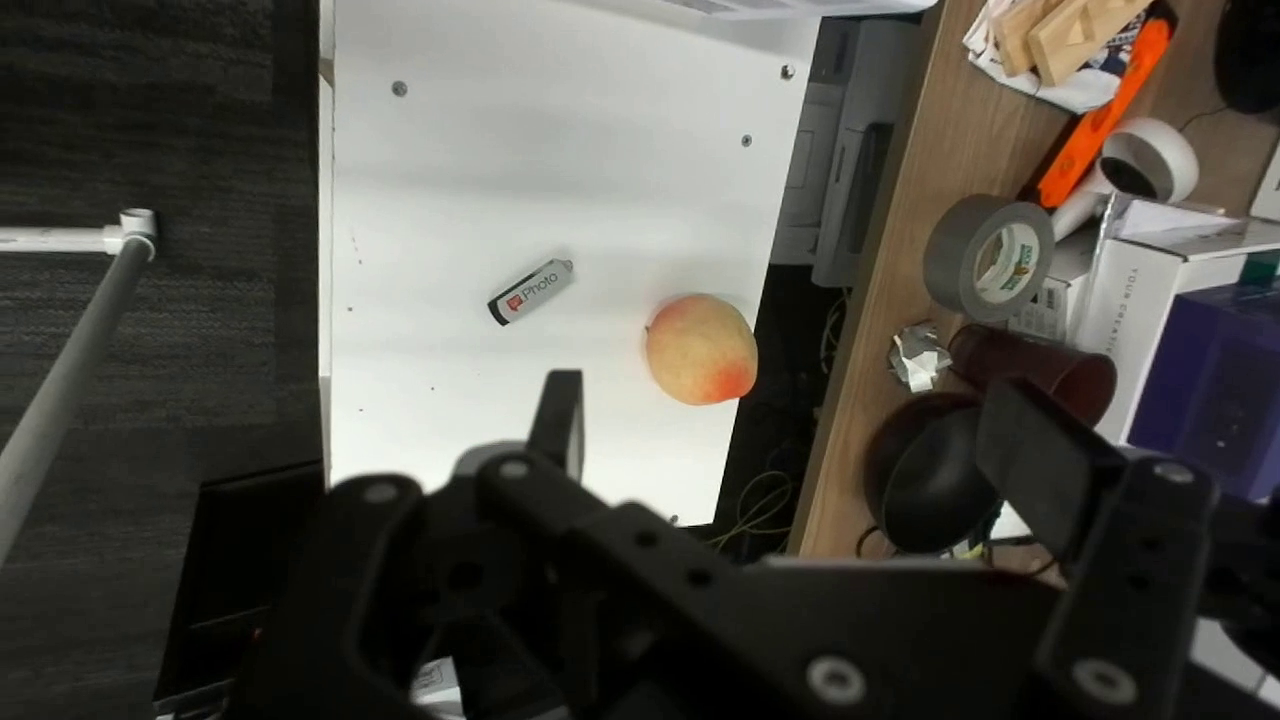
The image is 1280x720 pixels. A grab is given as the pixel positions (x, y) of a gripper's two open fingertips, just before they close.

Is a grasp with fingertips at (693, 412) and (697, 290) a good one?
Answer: Yes

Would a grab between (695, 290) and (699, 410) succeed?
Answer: Yes

